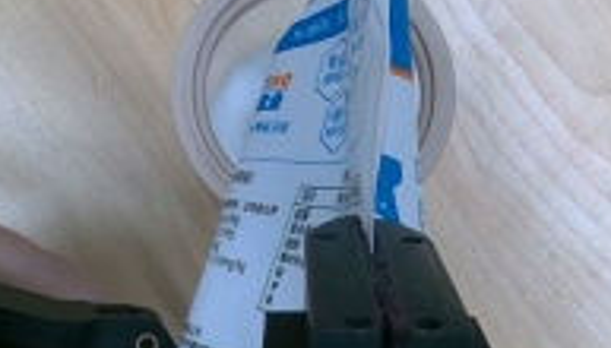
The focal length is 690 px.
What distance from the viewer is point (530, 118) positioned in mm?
290

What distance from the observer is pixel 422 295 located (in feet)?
0.286

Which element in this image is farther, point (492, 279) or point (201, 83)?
point (492, 279)

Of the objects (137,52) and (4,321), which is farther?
(137,52)

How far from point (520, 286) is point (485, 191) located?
42 mm

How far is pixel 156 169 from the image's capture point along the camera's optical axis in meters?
0.283

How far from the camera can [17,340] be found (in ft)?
0.450

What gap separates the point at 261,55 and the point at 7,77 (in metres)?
0.139

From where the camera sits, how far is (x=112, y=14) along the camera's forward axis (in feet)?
0.948

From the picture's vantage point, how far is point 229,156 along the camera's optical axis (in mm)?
193

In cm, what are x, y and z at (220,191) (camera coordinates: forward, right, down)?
(19.2, -2.4, 0.5)

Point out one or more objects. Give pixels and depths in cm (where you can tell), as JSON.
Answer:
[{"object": "cup", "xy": [239, 80], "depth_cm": 19.6}, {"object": "pouch", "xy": [330, 109]}]

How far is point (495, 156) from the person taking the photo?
0.288 meters

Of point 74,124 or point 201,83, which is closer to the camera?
point 201,83

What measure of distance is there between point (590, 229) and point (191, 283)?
6.58 inches

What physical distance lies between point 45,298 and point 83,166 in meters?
0.143

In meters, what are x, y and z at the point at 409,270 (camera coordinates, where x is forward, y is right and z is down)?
(0.094, 0.014, 0.013)

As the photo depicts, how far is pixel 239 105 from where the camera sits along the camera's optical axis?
0.195 meters
